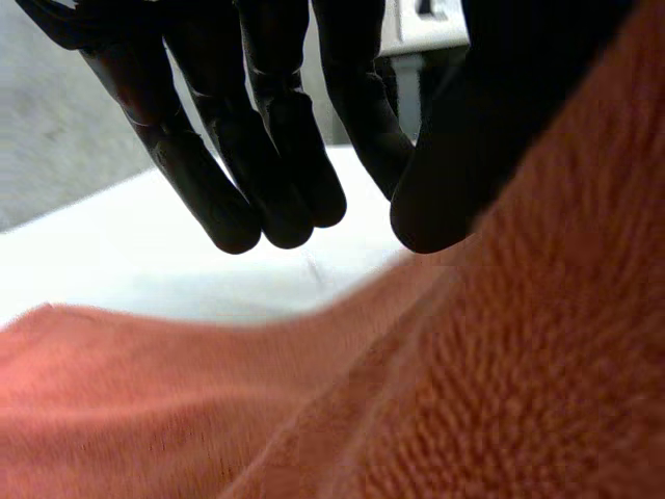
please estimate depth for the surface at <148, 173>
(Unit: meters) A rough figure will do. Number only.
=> 0.76
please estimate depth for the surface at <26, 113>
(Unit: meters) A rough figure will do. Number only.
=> 0.58
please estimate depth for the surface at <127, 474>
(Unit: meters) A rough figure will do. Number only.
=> 0.18
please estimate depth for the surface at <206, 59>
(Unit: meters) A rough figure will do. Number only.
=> 0.11
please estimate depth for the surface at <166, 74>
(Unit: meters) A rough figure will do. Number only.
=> 0.11
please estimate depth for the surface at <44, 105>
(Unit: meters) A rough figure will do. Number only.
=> 0.60
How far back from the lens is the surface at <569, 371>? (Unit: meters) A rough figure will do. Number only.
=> 0.07
